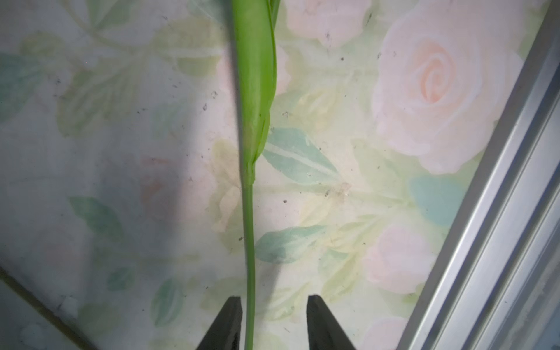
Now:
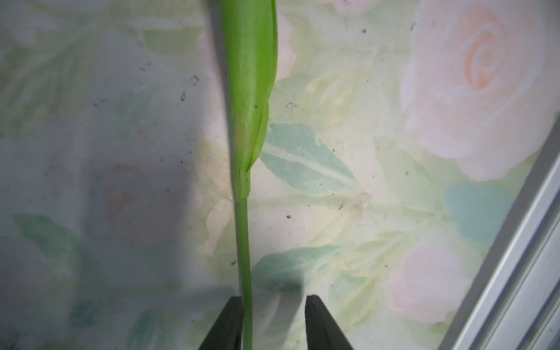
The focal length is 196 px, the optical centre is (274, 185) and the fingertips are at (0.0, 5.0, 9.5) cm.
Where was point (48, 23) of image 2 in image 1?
[108, 52]
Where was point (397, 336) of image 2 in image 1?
[375, 305]
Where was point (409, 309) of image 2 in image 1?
[385, 281]
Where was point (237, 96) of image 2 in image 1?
[246, 107]
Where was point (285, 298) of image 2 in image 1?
[282, 269]
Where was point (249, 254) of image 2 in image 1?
[253, 231]
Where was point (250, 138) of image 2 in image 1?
[255, 138]
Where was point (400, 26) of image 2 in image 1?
[369, 55]
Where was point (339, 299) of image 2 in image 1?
[326, 271]
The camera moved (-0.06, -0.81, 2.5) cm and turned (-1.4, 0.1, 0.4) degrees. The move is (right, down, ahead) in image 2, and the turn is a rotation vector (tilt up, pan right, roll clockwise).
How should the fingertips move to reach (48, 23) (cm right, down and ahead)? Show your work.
Match in image 1: (108, 52)
Lens distortion: small
With the camera's turn undone = (108, 52) rotated by (1.4, -0.1, -0.4) degrees = (104, 46)
Shift in x = 104 - 48 = 56 px
Pixels from centre = 104 - 274 = -170 px
Depth = (focal length * move right - pixels from centre * move ahead) / shift = (196 * (-0.06) - (-170) * 2.5) / 56 = (-11.76 - (-425)) / 56 = 413.24 / 56 = 7.4 cm
Right of the camera ≈ -8.4 cm
Down from the camera ≈ -5.8 cm
From the fingertips = (right, down, depth) - fingertips = (-8.4, -5.8, 7.4) - (0.0, 5.0, 9.5) = (-8.4, -10.8, -2.1) cm
Between the fingers? no
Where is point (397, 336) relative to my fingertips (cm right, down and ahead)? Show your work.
Match in image 1: (375, 305)
Lens distortion: small
With the camera's turn undone = (375, 305) rotated by (1.4, -0.1, -0.4) degrees = (374, 298)
Shift in y = 298 - 336 = -38 px
Pixels from centre = 298 - 185 = 113 px
Depth = (focal length * move down - pixels from centre * move ahead) / shift = (196 * (-0.81) - 113 * 2.5) / (-38) = (-158.76 - 282.5) / (-38) = -441.26 / (-38) = 11.6 cm
Right of the camera ≈ 7.3 cm
Down from the camera ≈ 8.3 cm
From the fingertips = (right, down, depth) - fingertips = (7.3, 8.3, 11.6) - (0.0, 5.0, 9.5) = (7.3, 3.3, 2.1) cm
Between the fingers? no
